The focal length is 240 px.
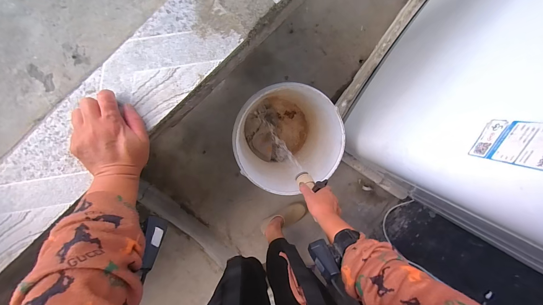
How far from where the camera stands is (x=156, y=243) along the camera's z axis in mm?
305

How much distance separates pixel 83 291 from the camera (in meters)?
0.19

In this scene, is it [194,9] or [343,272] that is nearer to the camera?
[194,9]

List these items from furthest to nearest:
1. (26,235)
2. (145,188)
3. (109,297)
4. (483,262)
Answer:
(145,188) > (483,262) > (26,235) > (109,297)

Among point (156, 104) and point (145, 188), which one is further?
point (145, 188)

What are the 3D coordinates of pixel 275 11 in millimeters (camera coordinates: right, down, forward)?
(6, -199, 332)

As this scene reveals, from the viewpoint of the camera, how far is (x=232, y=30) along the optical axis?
326 mm

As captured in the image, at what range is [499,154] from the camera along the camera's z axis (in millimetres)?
324

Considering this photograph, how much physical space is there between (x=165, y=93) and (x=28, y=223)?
0.28 meters

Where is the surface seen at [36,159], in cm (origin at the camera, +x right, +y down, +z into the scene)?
(-33.2, 1.0, 33.4)

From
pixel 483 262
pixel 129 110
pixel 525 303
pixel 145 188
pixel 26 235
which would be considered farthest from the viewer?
pixel 145 188

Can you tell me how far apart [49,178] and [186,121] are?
0.64 metres

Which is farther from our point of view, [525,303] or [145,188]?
[145,188]

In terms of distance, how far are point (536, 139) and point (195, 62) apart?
0.45 m

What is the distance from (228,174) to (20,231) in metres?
0.73

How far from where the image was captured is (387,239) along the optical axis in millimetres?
1007

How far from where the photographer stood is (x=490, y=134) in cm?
35.0

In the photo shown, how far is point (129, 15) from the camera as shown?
32.7cm

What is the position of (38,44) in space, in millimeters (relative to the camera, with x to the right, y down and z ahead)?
(-320, -148, 324)

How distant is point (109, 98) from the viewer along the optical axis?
30.0cm

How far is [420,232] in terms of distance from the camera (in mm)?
910

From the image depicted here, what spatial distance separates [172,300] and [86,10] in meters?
1.28
